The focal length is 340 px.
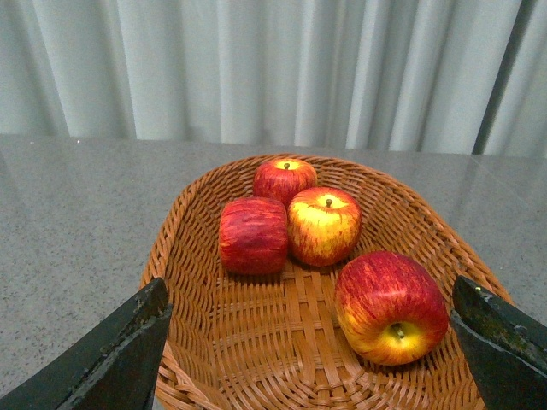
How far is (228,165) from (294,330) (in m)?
0.21

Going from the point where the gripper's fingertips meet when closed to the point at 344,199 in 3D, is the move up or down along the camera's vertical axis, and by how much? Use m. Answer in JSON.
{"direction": "up", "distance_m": 0.031}

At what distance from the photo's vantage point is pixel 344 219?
0.29 metres

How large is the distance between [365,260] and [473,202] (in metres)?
0.34

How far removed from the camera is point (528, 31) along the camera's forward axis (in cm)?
53.6

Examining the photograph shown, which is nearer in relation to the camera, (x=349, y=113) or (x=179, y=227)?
(x=179, y=227)

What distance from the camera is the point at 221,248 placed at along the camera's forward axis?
0.913 feet

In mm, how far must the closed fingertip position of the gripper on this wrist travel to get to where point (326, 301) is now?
197

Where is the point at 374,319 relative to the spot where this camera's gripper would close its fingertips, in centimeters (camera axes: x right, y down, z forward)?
(5.1, 4.3, 9.8)

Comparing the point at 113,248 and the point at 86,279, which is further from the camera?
the point at 113,248

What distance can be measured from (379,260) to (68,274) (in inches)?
11.26

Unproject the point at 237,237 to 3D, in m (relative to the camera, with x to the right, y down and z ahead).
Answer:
(-0.029, 0.022, 0.272)

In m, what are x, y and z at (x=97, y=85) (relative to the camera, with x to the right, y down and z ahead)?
(-0.335, -0.235, 0.641)

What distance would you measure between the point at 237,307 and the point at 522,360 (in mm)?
225

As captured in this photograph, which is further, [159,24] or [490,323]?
[159,24]

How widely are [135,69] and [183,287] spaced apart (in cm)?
48.9

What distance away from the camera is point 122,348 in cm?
7.2

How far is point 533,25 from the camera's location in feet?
1.74

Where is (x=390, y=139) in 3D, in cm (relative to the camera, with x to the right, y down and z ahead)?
(22.9, -13.8, 66.8)

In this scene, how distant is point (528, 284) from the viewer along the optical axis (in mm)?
329

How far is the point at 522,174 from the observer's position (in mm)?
571

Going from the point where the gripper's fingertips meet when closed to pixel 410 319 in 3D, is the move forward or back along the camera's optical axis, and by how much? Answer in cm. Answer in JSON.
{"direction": "forward", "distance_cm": 9.7}

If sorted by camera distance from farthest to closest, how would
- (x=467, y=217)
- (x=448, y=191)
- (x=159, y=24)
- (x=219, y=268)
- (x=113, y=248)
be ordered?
(x=159, y=24), (x=448, y=191), (x=467, y=217), (x=113, y=248), (x=219, y=268)

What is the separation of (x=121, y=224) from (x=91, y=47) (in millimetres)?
399

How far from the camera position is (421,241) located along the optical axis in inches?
12.03

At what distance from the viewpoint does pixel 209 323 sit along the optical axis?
25.9cm

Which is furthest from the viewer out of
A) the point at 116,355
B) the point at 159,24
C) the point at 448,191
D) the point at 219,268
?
the point at 159,24
